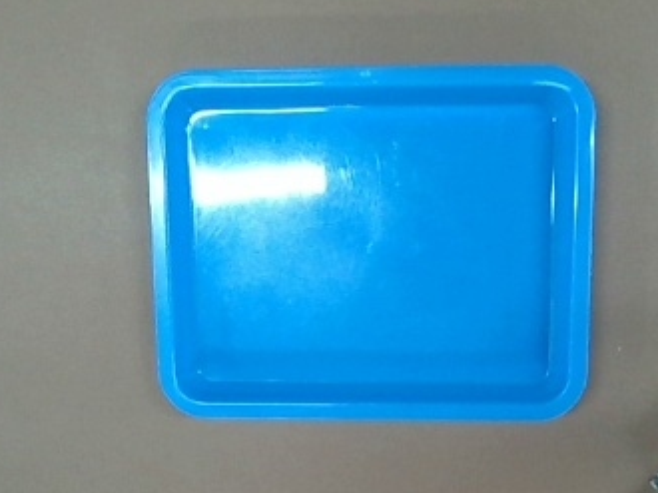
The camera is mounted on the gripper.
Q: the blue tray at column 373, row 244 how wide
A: 33.6 centimeters or so.
